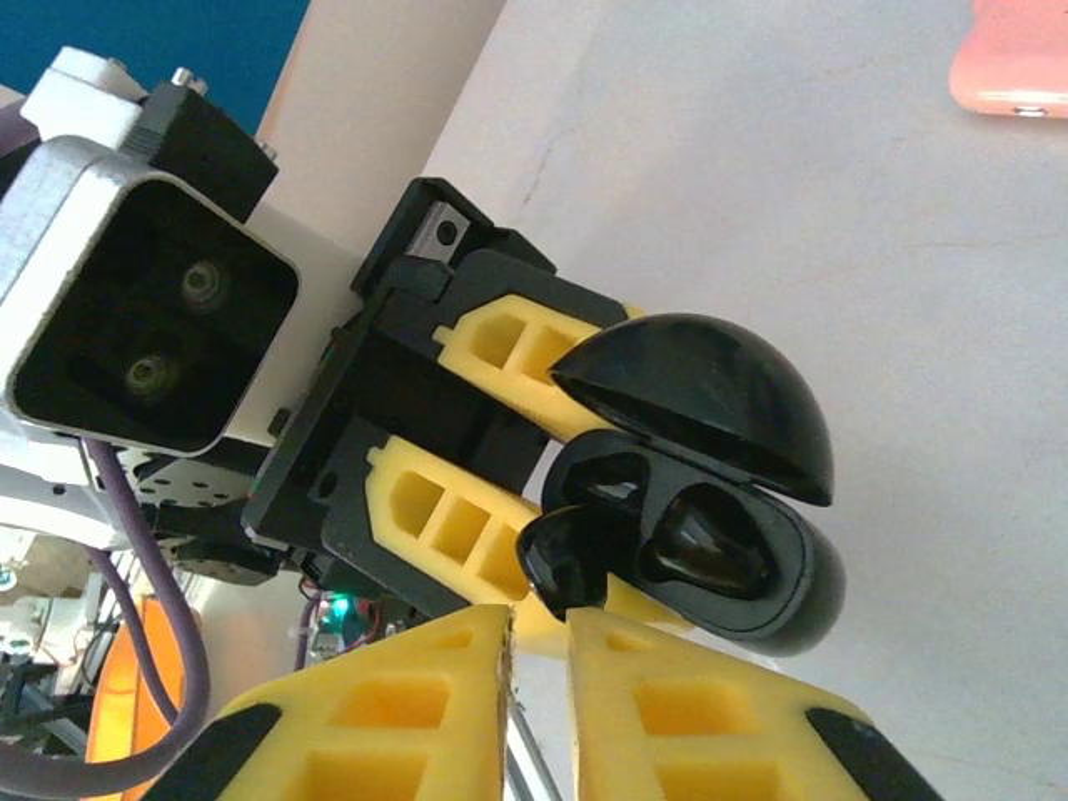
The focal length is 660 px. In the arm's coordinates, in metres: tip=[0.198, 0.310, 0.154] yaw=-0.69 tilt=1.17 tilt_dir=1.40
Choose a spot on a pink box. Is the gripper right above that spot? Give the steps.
Pink box: at (1010, 75)
Where the gripper would land: (938, 678)
Offset right in the picture ≈ 0.067 m
Offset up in the picture ≈ 0.159 m
Picture right, in the arm's axes = (cos(yaw), sin(yaw)) = (cos(-0.69), sin(-0.69)) = (0.771, -0.637)
Picture up, in the arm's axes = (-sin(yaw), cos(yaw)) = (0.637, 0.771)
Move = offset right × picture right + offset up × picture up = 0.067 × (0.771, -0.637) + 0.159 × (0.637, 0.771) = (0.153, 0.080) m
New position = tip + move = (0.198, 0.310) + (0.153, 0.080) = (0.351, 0.390) m
Distance to move = √(0.153² + 0.080²) = 0.173 m
Lined up (within 0.02 m)? 0.173 ≥ 0.02, so no
